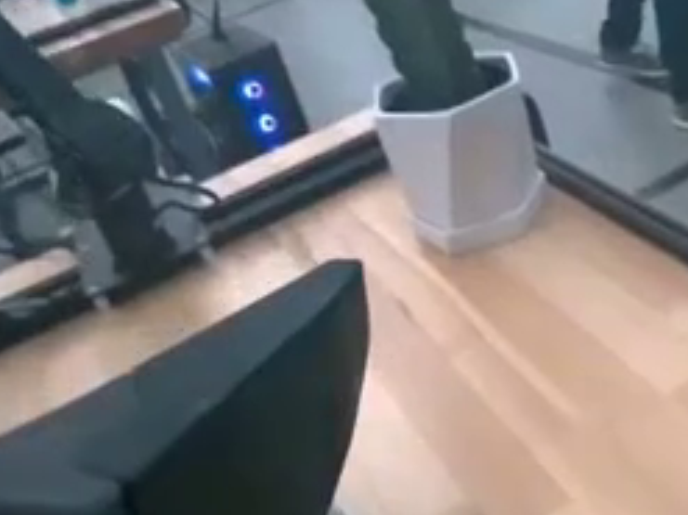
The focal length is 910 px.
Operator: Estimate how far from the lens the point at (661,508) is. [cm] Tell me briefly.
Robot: From where the picture was taken, the point at (661,508) is about 51cm away.
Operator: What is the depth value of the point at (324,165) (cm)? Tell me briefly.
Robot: From the viewpoint of this photo, the point at (324,165) is 104cm away.
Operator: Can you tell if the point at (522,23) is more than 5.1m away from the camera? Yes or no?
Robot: no
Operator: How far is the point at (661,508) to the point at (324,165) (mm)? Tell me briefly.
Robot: The direct distance between the point at (661,508) and the point at (324,165) works out to 627mm.
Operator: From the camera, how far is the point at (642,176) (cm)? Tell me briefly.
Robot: The point at (642,176) is at a depth of 254cm.
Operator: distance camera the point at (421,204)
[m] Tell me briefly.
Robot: In this image, the depth of the point at (421,204) is roughly 0.81m.
